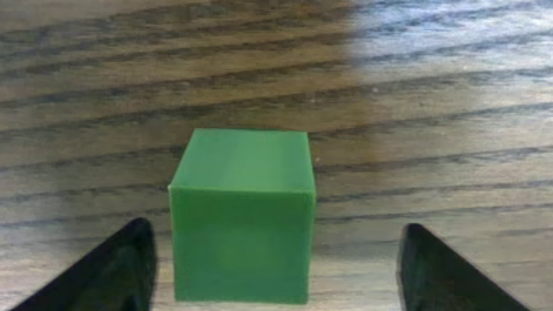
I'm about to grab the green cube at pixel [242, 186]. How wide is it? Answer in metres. Approximately 0.026 m
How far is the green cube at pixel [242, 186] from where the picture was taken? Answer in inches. Approximately 3.2 in
